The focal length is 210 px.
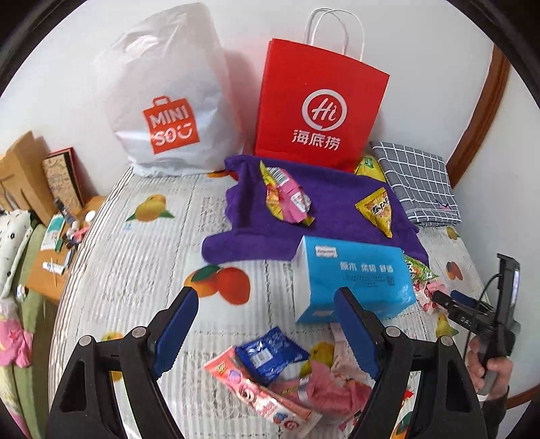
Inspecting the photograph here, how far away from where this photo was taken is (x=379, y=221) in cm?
33.7

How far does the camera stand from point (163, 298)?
0.218 metres

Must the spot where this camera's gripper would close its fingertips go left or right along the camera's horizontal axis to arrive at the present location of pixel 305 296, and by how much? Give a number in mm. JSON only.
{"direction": "right", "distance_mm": 41}

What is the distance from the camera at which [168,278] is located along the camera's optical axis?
0.236 metres

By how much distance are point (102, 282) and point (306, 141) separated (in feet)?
1.355

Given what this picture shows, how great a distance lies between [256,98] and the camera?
1.249 feet

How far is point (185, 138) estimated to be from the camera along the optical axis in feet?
0.993

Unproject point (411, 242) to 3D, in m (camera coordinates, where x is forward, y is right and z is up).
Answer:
(0.311, 0.266, -0.016)

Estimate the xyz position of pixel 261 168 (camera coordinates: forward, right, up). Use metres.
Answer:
(0.290, -0.006, 0.096)

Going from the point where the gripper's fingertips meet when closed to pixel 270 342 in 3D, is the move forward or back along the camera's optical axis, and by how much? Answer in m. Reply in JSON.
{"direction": "forward", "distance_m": 0.063}

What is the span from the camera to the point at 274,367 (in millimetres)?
174

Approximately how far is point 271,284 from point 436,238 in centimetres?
42.7

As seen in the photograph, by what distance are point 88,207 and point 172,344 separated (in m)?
0.704

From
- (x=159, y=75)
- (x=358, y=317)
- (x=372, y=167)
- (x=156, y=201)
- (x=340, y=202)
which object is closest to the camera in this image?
(x=358, y=317)

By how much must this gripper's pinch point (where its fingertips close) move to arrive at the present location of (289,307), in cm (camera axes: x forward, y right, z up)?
(10.8, 2.9, -5.3)

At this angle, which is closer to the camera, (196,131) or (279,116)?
(196,131)

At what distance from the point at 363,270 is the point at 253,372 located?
16.1 cm

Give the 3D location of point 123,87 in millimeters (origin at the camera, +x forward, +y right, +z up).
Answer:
(205, -223, 230)

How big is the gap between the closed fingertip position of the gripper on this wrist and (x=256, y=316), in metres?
0.112

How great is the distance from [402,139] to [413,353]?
23.76 inches

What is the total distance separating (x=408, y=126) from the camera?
16.39 inches

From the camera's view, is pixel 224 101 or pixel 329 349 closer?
pixel 329 349

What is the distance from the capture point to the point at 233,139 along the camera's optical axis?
352 mm

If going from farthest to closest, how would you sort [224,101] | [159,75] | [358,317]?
[224,101] → [159,75] → [358,317]

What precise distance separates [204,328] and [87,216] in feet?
1.526

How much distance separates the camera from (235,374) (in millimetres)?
159

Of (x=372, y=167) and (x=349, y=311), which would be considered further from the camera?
(x=372, y=167)
